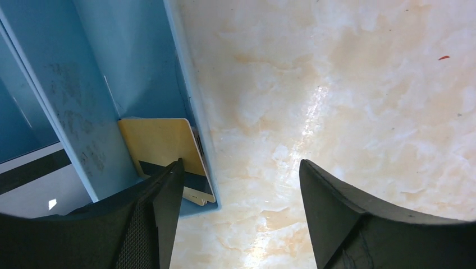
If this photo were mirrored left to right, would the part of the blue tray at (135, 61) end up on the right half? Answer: Yes.
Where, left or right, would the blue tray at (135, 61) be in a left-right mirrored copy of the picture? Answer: Right.
